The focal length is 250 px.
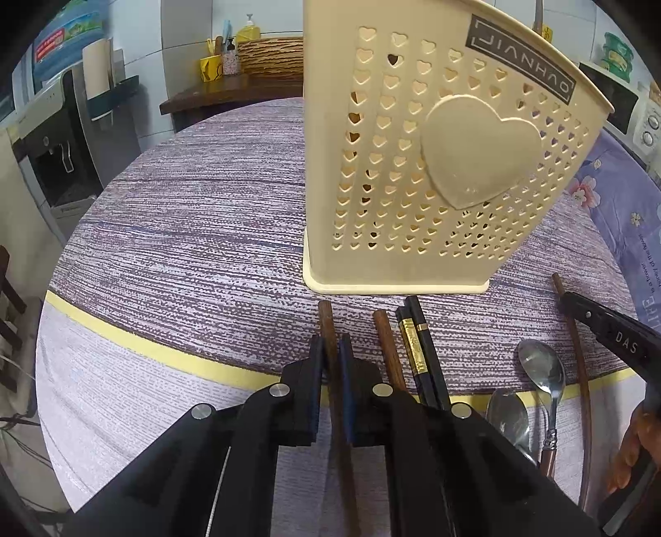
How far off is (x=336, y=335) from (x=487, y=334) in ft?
0.33

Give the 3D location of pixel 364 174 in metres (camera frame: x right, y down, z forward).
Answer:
(0.012, -0.037, 0.086)

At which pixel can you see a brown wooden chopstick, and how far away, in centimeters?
(325,318), 13.6 centimeters

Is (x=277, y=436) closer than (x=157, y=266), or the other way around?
(x=277, y=436)

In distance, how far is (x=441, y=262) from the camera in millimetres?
132

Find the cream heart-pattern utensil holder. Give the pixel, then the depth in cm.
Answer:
[434, 165], 8.0 cm

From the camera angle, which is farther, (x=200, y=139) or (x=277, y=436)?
(x=200, y=139)

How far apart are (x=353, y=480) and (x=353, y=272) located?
0.355 feet

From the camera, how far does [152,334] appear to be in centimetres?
12.1

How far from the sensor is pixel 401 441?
2.14 inches

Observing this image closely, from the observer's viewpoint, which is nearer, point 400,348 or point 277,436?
point 277,436

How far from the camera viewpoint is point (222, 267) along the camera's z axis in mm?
154

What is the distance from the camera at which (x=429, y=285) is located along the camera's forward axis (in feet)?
0.50

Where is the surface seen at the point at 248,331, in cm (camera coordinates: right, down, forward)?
(-4.5, 3.0, 13.1)

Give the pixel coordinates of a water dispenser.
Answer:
(54, 141)

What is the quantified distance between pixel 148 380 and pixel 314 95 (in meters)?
0.15

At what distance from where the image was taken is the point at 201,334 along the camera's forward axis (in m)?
0.13

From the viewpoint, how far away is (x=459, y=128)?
0.07 m

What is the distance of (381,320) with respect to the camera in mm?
137

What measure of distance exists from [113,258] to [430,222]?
22.5 centimetres
